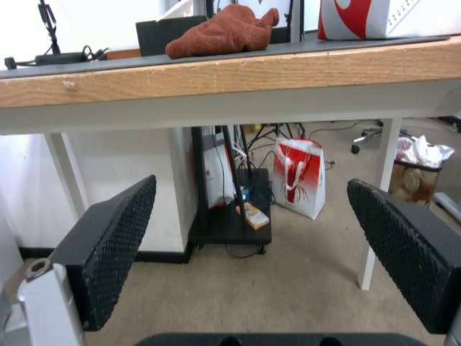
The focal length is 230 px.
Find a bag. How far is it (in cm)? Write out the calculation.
Pixel: (298, 176)
Endpoints: (273, 177), (324, 180)
Apparent span = √((324 − 273)² + (180 − 177)²) = 51 px
Physical span ≈ 30.7 cm
Depth = focal length × physical span / apparent span = 230 × 30.7 / 51 = 138.5 cm
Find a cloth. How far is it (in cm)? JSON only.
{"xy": [233, 31], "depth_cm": 28.1}
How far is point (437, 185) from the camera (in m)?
1.473
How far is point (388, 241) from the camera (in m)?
0.093
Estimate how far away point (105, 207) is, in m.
0.092
